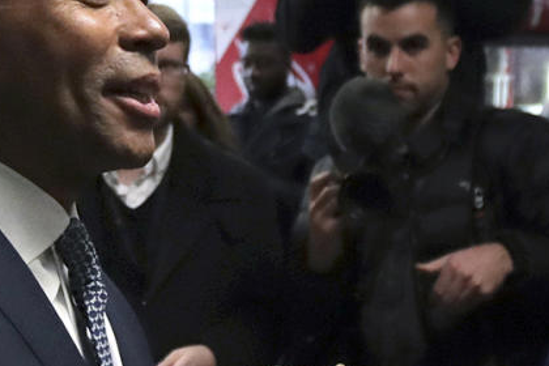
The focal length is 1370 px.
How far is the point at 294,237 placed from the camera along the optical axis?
2.33m

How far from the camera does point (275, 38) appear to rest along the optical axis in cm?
400

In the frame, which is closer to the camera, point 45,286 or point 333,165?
point 45,286

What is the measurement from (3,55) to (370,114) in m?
1.15

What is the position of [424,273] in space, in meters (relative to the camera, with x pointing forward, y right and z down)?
(2.18, 0.24, 0.15)

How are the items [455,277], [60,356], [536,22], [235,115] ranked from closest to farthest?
1. [60,356]
2. [455,277]
3. [536,22]
4. [235,115]

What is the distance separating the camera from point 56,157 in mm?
1161

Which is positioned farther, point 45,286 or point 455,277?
point 455,277

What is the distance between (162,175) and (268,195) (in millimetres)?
199

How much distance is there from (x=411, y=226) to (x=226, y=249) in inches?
14.1

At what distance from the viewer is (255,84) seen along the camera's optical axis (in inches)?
158

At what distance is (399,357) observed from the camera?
7.16 ft

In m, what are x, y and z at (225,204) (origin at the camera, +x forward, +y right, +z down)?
(2.44, -0.09, 0.04)

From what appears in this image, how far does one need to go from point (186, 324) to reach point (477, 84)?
0.66 meters

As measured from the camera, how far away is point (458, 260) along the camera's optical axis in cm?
213

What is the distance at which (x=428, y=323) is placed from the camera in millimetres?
2174

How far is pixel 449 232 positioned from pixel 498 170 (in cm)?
13

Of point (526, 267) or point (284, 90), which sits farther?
point (284, 90)

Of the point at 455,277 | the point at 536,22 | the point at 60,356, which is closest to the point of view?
the point at 60,356

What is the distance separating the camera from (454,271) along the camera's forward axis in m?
2.13

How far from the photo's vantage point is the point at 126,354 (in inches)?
50.4

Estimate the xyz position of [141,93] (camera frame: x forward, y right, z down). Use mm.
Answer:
(1183, -114, -77)

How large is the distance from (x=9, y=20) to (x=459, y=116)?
1.24 metres
